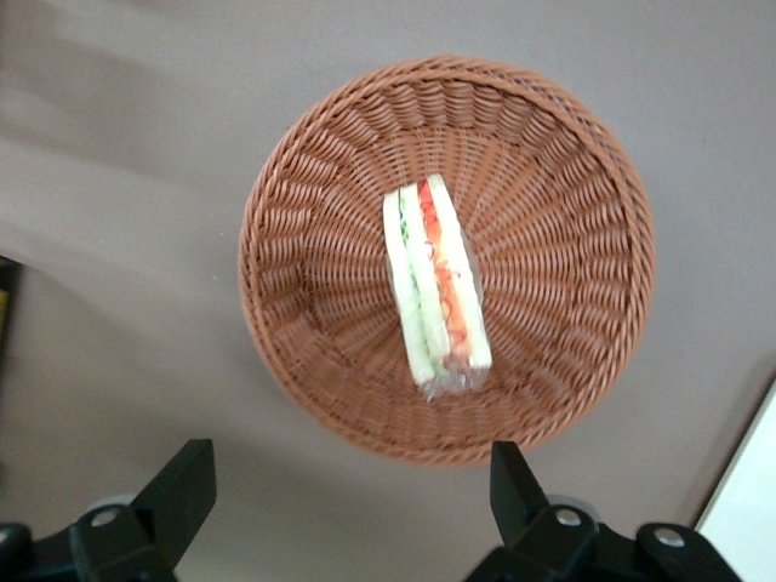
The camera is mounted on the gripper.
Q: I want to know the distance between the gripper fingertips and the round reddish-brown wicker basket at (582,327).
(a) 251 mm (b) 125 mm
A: a
